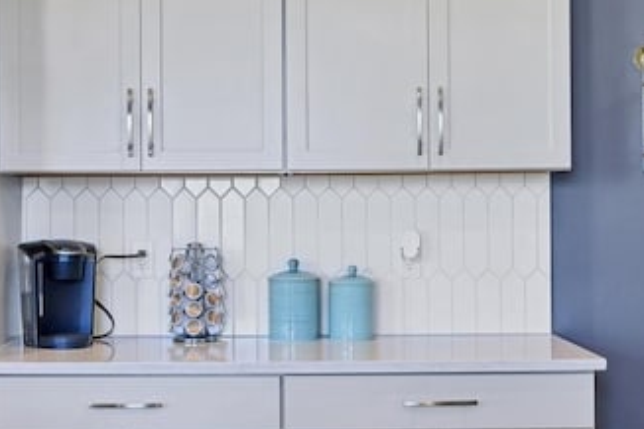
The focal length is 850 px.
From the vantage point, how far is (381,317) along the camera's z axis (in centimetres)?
268

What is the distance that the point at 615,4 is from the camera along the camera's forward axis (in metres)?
2.66

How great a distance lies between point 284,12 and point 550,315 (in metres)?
1.24

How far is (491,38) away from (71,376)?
1.46 m

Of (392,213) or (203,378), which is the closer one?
(203,378)

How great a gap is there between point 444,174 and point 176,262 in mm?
880

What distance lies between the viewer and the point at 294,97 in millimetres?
2404

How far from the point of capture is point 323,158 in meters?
2.41

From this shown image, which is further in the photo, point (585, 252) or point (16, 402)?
point (585, 252)

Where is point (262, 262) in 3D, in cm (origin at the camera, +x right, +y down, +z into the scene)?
(-19, 15, 268)

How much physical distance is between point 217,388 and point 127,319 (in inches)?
25.9

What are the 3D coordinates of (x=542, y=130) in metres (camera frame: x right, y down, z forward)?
(0.62, -0.24, 2.42)

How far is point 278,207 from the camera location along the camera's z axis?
2.69m

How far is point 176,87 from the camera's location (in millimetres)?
2399

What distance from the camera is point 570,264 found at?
105 inches

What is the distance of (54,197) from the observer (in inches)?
104

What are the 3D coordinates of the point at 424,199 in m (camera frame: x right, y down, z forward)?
(0.32, -0.05, 2.70)

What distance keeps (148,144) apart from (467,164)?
35.7 inches

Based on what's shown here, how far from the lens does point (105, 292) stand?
8.73 feet

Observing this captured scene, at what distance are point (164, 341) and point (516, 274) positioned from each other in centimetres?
111
